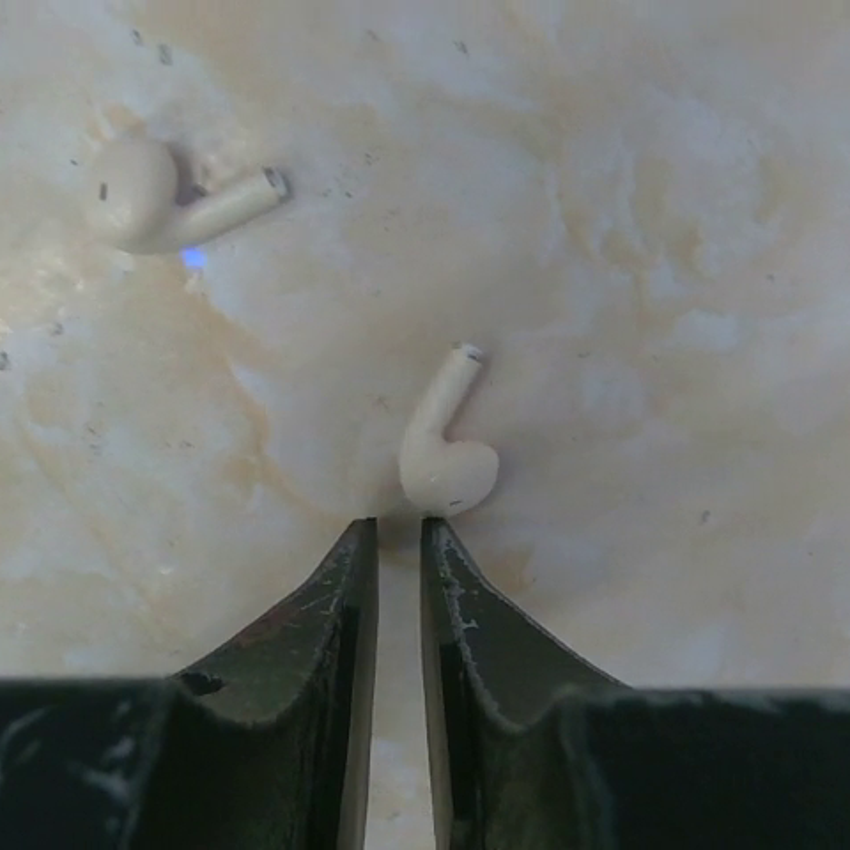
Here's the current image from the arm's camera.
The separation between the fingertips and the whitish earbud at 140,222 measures 2.9 inches.
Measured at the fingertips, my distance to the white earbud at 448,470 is 0.6 inches.
